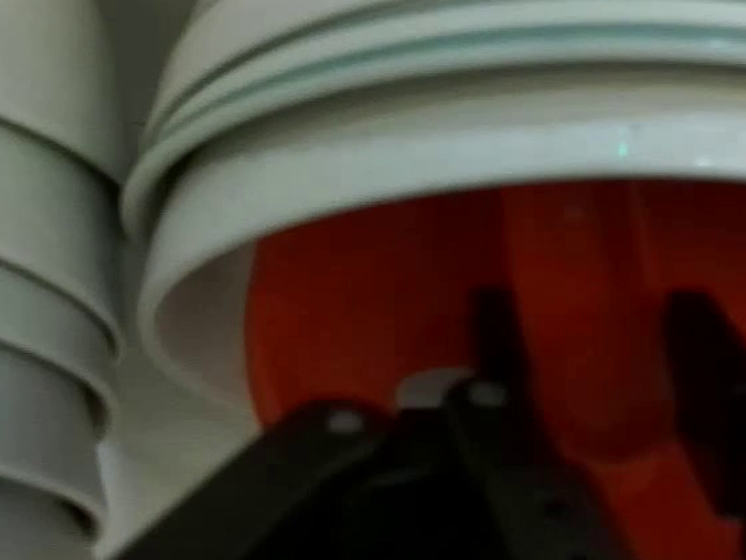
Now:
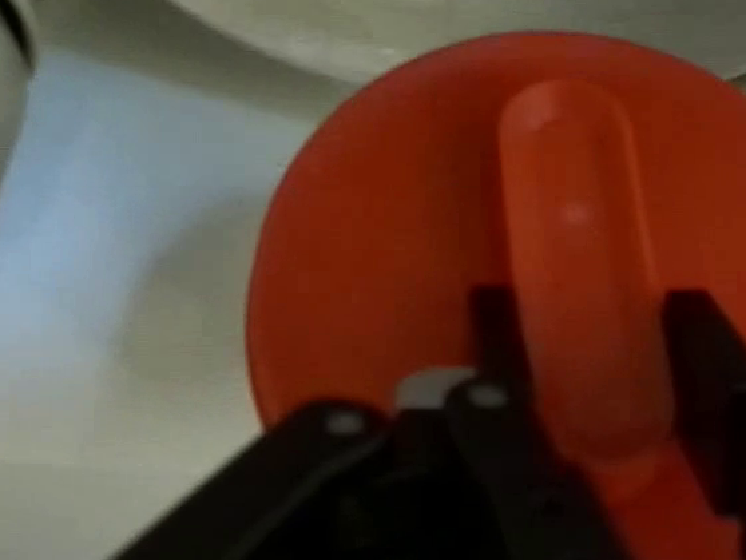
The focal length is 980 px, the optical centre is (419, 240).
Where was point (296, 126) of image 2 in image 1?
hidden
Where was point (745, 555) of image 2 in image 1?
on the gripper
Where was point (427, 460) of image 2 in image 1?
on the gripper
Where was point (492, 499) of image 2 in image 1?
on the gripper
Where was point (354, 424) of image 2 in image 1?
on the gripper
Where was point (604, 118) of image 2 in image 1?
out of view
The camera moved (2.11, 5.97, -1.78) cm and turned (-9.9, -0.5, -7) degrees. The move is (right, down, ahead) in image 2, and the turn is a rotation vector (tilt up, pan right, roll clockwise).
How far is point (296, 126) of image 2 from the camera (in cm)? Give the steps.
Same point in image 1: hidden, so can't triangulate
Depth ≈ 34.1 cm
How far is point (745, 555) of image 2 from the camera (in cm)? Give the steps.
Same point in image 1: it moves with the camera, so can't triangulate
Depth ≈ 13.2 cm
